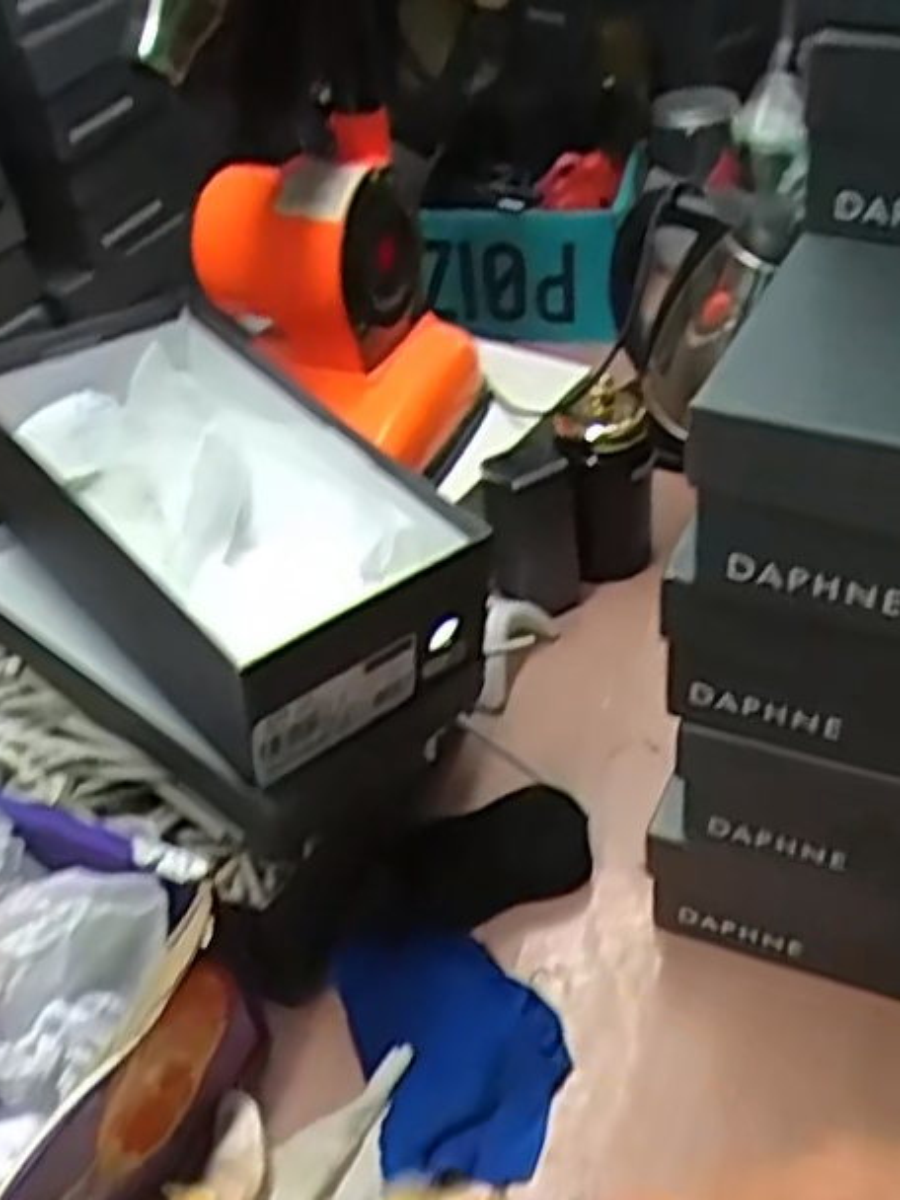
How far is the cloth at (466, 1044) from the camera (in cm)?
67.0
